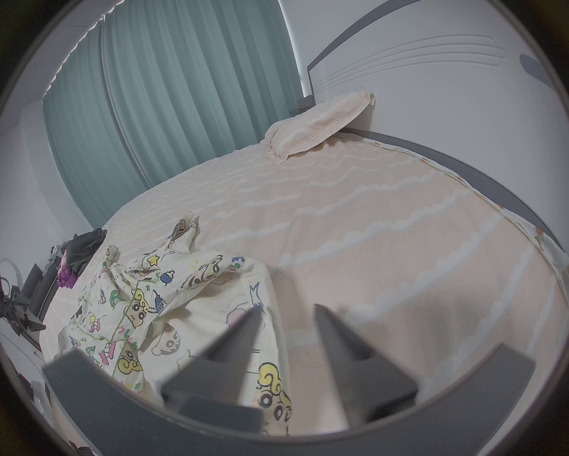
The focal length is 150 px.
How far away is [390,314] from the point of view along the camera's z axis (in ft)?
0.33

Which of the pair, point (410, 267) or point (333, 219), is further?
point (333, 219)

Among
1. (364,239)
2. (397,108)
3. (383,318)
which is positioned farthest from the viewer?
(397,108)

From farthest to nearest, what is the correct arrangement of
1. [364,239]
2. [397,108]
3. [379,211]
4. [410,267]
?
[397,108] → [379,211] → [364,239] → [410,267]

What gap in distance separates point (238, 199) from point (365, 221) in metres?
0.26

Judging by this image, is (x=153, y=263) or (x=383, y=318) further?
(x=153, y=263)

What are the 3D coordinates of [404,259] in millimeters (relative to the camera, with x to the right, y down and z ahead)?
(123, 32, 130)

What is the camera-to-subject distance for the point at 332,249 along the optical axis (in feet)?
0.54

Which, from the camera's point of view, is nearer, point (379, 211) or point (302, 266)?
point (302, 266)

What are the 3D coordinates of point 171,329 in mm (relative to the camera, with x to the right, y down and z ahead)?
(-117, 105, 119)

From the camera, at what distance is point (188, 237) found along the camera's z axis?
0.786 ft

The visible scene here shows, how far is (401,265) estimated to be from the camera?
126 mm

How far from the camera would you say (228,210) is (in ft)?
0.97

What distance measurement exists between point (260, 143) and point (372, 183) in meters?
0.88

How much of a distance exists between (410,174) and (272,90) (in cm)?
142.1

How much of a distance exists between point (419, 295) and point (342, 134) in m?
0.69

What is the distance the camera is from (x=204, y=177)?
61.2 centimetres

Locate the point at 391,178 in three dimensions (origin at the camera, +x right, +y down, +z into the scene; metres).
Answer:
(0.202, -0.092, 0.244)

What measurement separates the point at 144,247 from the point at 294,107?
1538mm

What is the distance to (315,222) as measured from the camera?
20.5 centimetres

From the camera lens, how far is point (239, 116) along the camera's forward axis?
1.13 meters

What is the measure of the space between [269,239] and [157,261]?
0.631 feet

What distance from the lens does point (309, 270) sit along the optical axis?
0.15 metres
